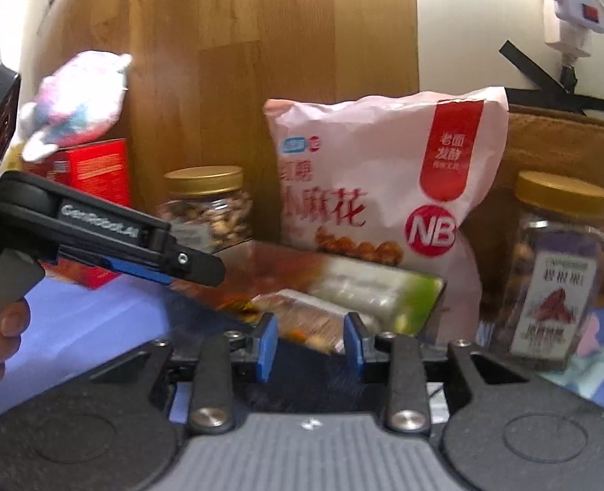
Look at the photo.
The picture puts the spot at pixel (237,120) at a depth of thirty-eight centimetres.
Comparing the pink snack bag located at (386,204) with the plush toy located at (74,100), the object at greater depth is the plush toy.
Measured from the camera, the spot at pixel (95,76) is thirty-four centimetres away.
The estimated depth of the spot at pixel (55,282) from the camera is thirty-nine centimetres.
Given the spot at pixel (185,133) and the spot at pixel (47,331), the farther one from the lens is the spot at pixel (185,133).
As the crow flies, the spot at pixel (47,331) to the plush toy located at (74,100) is twenty-eight centimetres.
